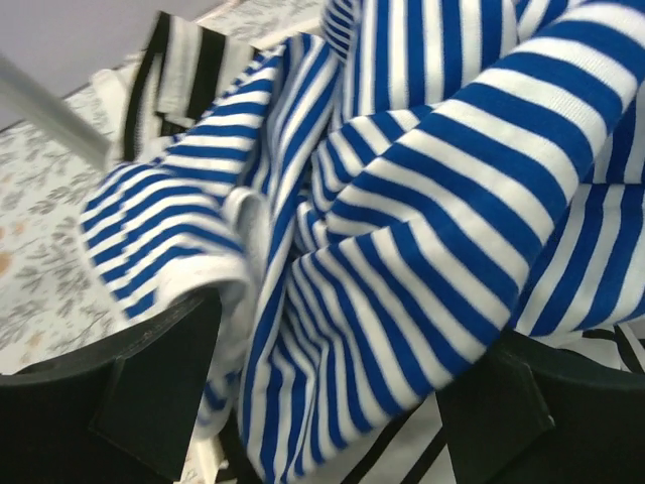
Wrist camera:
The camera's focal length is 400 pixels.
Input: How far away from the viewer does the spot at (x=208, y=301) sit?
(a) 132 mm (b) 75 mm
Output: a
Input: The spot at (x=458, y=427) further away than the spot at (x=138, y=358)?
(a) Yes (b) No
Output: a
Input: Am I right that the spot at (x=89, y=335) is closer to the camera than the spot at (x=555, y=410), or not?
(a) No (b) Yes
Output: a
